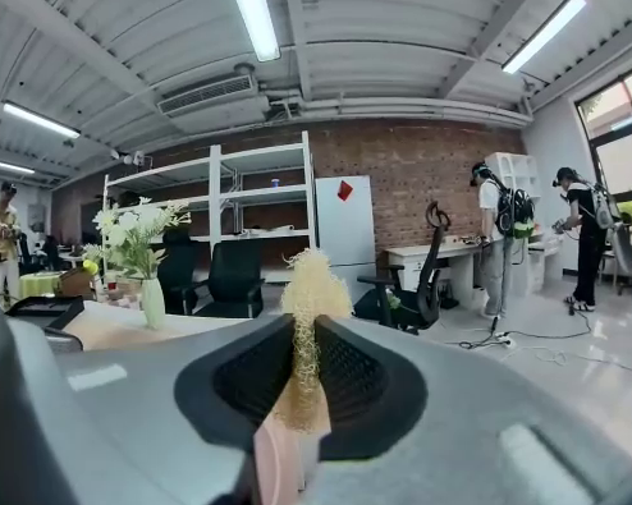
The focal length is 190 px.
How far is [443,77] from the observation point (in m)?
1.65

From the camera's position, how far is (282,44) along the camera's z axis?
3.815ft

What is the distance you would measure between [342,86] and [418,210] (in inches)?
75.70

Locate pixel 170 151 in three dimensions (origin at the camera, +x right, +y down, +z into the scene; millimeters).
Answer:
(-2320, -1532, 2326)

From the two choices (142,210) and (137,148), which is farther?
(137,148)

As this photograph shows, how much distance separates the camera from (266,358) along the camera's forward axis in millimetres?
84

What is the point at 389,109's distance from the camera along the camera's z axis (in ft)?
6.34

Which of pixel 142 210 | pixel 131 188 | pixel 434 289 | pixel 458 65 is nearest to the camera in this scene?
pixel 142 210

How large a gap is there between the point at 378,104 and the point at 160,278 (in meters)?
3.04

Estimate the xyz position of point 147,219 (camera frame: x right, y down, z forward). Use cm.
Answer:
(-36.6, -5.9, 33.2)

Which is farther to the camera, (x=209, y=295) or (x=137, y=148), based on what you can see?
(x=137, y=148)

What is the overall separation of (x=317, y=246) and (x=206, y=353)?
5.731 feet

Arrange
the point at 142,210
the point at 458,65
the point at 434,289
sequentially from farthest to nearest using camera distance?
the point at 458,65 → the point at 434,289 → the point at 142,210

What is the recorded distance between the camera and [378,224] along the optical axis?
92.82 inches

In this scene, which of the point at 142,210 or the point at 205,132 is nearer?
the point at 142,210

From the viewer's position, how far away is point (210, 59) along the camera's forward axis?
4.017 ft

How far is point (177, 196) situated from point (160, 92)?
1467mm

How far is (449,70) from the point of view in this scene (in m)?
1.51

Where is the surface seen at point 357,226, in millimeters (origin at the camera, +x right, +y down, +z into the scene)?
(387, -232, 1765)

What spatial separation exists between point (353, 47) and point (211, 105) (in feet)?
5.77

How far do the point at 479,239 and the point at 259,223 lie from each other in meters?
2.68

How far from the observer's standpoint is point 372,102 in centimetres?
184.1

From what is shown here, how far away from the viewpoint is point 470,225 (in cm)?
231.9
